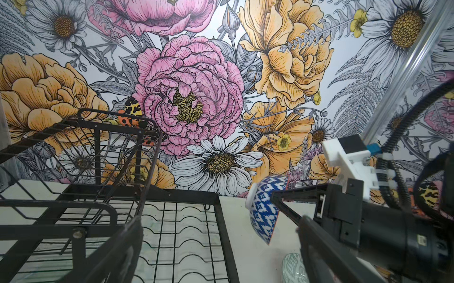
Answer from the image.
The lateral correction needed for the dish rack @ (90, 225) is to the left.
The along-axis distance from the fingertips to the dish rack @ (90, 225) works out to 4.6 cm.
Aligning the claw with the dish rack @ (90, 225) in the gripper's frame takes 13.7 cm to the left and 6.4 cm down.
